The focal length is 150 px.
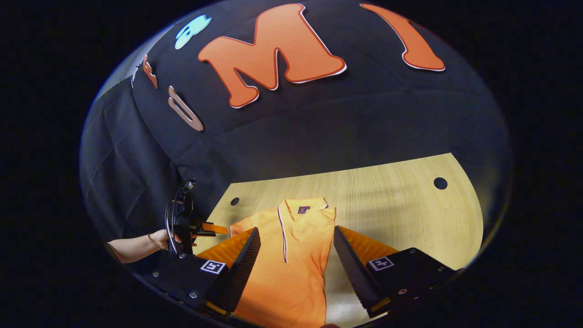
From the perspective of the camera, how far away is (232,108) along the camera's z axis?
0.412 m

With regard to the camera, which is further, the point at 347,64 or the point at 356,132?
the point at 356,132

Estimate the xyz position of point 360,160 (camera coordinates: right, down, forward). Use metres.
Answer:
(0.236, -0.028, 0.470)

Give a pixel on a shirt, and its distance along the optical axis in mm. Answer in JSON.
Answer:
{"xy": [298, 249], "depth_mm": 326}

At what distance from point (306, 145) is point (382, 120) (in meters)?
0.256

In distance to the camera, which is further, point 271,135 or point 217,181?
point 217,181

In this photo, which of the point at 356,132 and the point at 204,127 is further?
the point at 204,127

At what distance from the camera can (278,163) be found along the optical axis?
0.574m

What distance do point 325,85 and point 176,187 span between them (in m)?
1.039

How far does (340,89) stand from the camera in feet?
0.971

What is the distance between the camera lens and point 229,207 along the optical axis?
0.609 m

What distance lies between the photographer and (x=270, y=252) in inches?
13.47

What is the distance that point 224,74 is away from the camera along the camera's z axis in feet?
1.018

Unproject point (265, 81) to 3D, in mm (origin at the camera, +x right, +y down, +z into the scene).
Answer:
(-71, -258, 319)

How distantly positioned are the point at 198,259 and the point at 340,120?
42.5cm

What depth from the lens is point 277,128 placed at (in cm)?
44.6

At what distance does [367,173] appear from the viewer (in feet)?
1.514

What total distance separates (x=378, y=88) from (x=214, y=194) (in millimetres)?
986
